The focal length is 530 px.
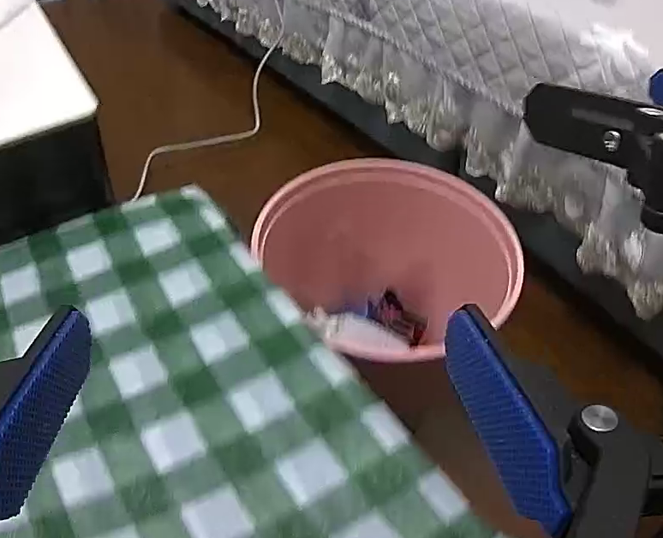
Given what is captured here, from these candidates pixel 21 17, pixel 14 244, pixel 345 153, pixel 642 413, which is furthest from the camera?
pixel 345 153

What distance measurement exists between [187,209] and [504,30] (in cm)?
47.6

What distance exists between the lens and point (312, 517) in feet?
0.897

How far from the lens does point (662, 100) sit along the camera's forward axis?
0.196 m

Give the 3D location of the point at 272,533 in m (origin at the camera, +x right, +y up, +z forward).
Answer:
(-0.028, -0.148, 0.265)

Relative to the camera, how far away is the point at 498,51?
641 millimetres

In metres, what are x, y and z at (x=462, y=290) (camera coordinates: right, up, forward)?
(0.145, -0.027, 0.577)

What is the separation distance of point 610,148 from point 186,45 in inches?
59.02

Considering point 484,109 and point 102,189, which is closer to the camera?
point 102,189

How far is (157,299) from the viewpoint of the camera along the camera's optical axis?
37.1cm

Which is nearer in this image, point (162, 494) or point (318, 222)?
point (162, 494)

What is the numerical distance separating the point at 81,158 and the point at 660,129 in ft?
1.306

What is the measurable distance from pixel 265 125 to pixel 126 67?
0.512 meters

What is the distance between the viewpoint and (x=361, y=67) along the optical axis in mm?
882

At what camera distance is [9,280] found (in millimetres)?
363

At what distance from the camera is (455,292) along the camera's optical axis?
0.588 m

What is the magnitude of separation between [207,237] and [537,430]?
36.7 cm

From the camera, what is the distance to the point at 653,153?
9.1 centimetres

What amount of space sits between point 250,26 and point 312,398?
1060 mm

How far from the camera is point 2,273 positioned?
36.6 centimetres

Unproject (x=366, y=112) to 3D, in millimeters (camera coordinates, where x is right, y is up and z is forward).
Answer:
(68, 290, 953)

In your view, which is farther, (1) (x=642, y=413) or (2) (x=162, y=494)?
(1) (x=642, y=413)

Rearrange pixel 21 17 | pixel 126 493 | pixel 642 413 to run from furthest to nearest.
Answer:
pixel 642 413, pixel 21 17, pixel 126 493
